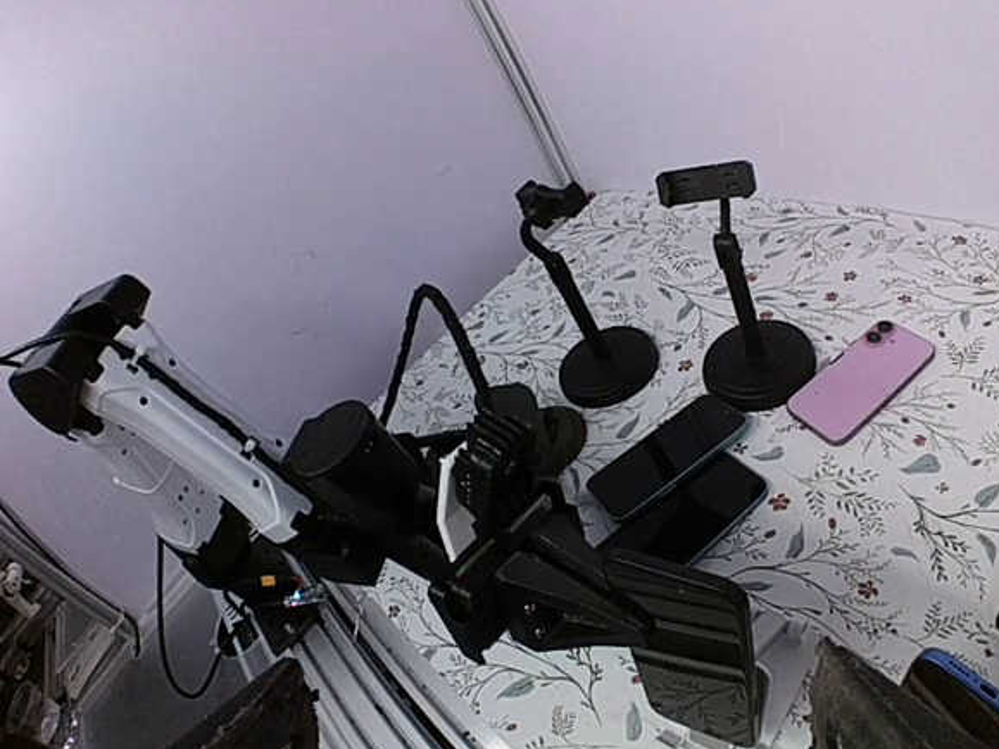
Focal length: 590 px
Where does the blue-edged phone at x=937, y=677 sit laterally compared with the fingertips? right by 6.0 in
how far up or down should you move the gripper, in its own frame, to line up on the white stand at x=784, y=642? down by 8.6 in
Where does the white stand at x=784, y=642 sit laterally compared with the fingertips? right by 6.2 in
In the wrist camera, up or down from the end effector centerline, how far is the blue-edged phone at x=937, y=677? down by 3.7 in
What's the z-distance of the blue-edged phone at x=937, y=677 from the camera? 7.2 in
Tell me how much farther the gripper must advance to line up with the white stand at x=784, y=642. 7.4 in
